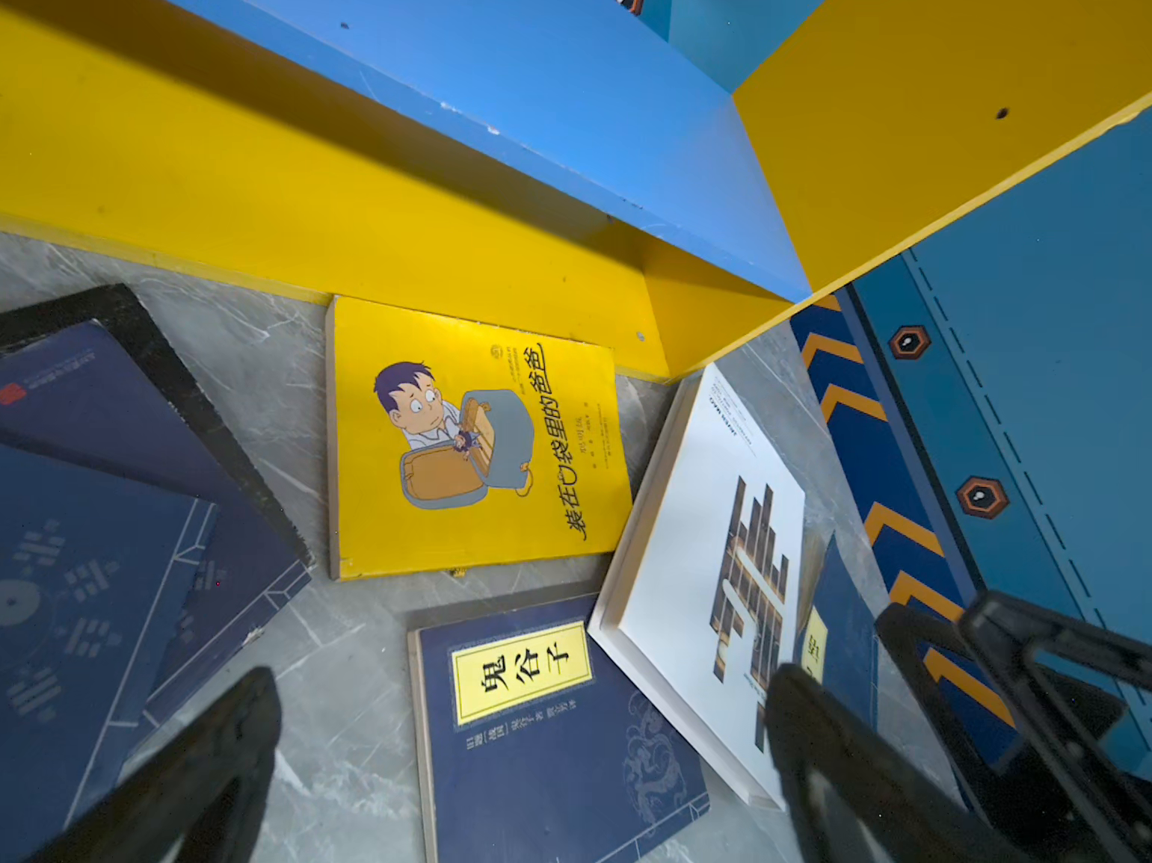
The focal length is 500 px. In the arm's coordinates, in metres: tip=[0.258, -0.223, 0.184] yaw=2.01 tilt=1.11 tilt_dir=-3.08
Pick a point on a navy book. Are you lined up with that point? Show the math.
Navy book: pixel (13, 564)
Going straight down, the gripper lands at: (291, 710)
Error right in the picture ≈ -0.097 m
Error up in the picture ≈ 0.038 m
Picture right, in the arm's axes = (cos(yaw), sin(yaw)) = (cos(2.01), sin(2.01)) = (-0.425, 0.905)
Picture up, in the arm's axes = (-sin(yaw), cos(yaw)) = (-0.905, -0.425)
Move = error right × picture right + error up × picture up = -0.097 × (-0.425, 0.905) + 0.038 × (-0.905, -0.425) = (0.007, -0.104) m
New position = tip + move = (0.258, -0.223) + (0.007, -0.104) = (0.265, -0.327) m
Length of the move = √(0.007² + (-0.104)²) = 0.104 m
Lined up (within 0.02 m)? 0.104 ≥ 0.02, so no
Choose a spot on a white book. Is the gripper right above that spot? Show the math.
White book: pixel (696, 614)
Going straight down, the gripper lands at: (291, 710)
Error right in the picture ≈ 0.233 m
Error up in the picture ≈ 0.051 m
Picture right, in the arm's axes = (cos(yaw), sin(yaw)) = (cos(2.01), sin(2.01)) = (-0.425, 0.905)
Picture up, in the arm's axes = (-sin(yaw), cos(yaw)) = (-0.905, -0.425)
Move = error right × picture right + error up × picture up = 0.233 × (-0.425, 0.905) + 0.051 × (-0.905, -0.425) = (-0.145, 0.189) m
New position = tip + move = (0.258, -0.223) + (-0.145, 0.189) = (0.113, -0.034) m
Length of the move = √((-0.145)² + 0.189²) = 0.238 m
Lined up (within 0.02 m)? 0.238 ≥ 0.02, so no
